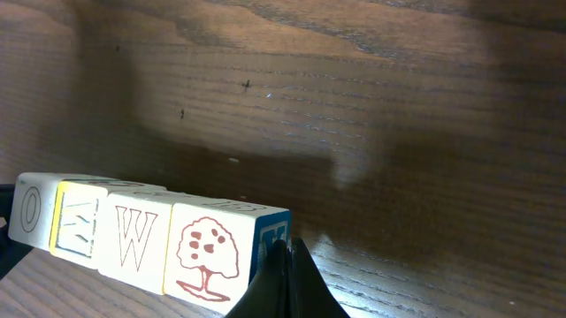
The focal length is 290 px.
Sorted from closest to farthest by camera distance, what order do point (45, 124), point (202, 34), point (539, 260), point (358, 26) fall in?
point (539, 260) < point (358, 26) < point (202, 34) < point (45, 124)

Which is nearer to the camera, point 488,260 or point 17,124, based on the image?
point 488,260

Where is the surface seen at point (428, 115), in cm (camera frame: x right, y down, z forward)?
(5.5, -1.6, 10.7)

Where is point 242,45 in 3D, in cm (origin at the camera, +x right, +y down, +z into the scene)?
(-1.8, -5.3, 13.5)

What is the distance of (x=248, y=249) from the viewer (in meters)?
0.083

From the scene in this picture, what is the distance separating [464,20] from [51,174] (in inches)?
7.11

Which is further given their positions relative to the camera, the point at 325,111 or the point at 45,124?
the point at 45,124

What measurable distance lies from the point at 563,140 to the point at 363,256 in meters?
0.077

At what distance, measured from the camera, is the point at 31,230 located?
12.0 centimetres

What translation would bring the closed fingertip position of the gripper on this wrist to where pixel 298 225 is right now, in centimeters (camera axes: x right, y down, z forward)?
(0.8, -0.6, 2.8)

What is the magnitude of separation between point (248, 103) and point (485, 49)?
0.094m

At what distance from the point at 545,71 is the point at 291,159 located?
0.094m

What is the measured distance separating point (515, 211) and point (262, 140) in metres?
0.098

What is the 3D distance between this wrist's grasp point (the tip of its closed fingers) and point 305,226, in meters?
0.029

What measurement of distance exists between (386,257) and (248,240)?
0.192 ft

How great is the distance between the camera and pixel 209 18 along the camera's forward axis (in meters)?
0.142

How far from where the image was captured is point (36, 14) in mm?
190

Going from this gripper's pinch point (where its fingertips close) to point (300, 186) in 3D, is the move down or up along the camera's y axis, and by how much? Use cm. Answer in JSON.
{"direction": "up", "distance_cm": 2.2}

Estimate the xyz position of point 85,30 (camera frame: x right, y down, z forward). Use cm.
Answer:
(-11.9, -7.8, 17.3)

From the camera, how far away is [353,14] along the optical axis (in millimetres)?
118

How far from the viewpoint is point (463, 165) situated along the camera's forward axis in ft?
0.336

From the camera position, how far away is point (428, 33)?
10.8cm

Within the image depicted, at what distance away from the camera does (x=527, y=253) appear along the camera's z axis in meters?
0.095

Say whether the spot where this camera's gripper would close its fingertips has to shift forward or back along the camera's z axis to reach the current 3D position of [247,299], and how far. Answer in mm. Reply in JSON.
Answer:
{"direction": "back", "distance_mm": 36}

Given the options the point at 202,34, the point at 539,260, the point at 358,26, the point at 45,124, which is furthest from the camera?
the point at 45,124

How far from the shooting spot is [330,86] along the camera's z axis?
0.120 metres

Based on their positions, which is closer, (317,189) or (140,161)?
(317,189)
